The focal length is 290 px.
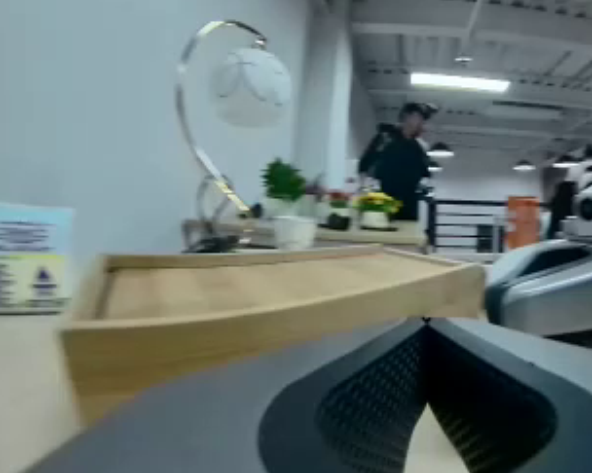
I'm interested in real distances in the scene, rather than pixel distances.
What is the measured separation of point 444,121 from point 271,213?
3.357 m

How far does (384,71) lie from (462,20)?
5.645 feet

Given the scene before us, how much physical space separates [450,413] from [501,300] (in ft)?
0.175

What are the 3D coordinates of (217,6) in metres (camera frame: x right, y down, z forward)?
(-0.453, -1.019, 1.199)

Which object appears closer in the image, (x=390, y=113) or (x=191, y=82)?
(x=191, y=82)

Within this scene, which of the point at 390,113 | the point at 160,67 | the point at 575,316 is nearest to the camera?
the point at 575,316

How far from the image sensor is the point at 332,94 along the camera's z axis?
222.1cm

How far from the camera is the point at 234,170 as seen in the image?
5.468 feet

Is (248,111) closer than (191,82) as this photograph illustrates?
Yes

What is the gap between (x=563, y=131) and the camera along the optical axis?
2814 millimetres

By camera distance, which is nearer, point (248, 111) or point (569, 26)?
point (248, 111)

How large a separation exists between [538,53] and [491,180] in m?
1.940

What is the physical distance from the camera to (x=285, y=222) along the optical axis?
54.1cm

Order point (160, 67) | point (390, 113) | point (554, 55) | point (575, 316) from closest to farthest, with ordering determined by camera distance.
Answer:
1. point (575, 316)
2. point (160, 67)
3. point (554, 55)
4. point (390, 113)

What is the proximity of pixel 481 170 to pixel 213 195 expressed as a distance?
3738mm

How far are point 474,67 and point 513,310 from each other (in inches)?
163.18

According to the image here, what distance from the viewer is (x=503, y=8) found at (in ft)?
5.722

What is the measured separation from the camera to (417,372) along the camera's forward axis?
9.8 centimetres

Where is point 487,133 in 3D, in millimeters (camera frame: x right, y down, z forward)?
(2657, -1460, 3389)

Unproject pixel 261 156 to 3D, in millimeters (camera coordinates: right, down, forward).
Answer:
(-230, -495, 1909)

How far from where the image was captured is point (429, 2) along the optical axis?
6.659 feet

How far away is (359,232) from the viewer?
3.954ft

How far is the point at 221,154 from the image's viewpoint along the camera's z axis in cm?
153.7
